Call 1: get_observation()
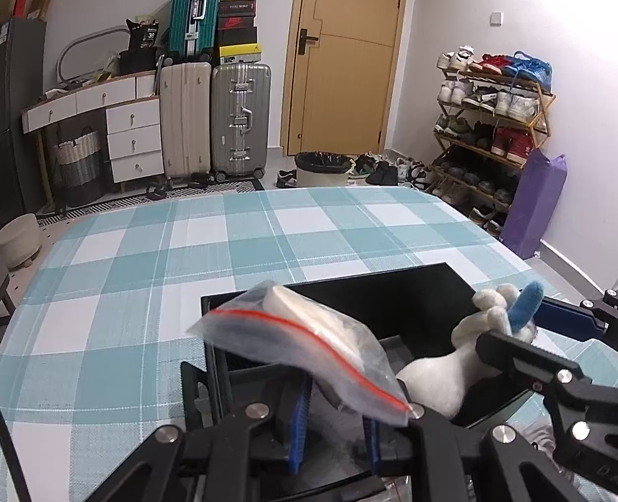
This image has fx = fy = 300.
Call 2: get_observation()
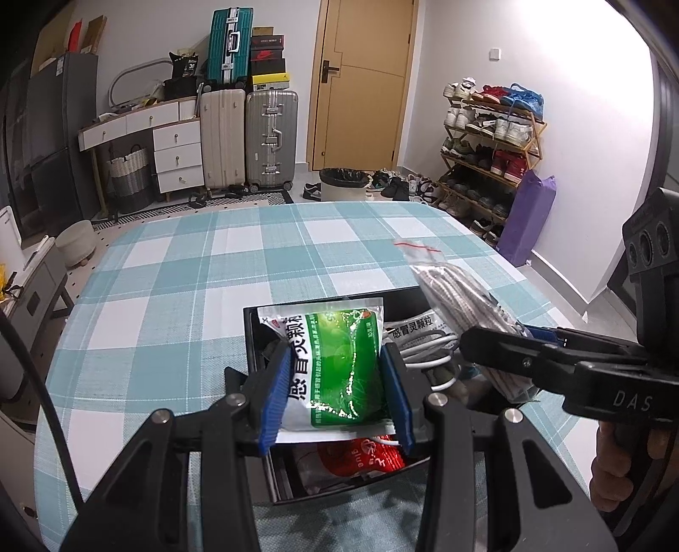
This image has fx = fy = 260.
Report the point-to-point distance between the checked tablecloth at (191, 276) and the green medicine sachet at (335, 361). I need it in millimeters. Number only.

255

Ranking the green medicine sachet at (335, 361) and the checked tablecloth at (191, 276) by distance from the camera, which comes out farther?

checked tablecloth

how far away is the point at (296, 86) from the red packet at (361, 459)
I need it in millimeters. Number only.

2350

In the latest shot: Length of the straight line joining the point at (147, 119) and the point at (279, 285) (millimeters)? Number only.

1758

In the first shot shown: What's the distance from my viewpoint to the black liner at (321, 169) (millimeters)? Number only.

1173

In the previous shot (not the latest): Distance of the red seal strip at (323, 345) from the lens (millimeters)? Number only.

85

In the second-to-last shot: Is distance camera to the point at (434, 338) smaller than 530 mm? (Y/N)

Y

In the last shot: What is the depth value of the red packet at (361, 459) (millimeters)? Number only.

120

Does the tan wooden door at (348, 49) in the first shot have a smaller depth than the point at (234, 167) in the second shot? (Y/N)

N

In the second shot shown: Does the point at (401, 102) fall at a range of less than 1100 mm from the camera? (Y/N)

N

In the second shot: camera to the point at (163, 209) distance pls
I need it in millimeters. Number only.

1451

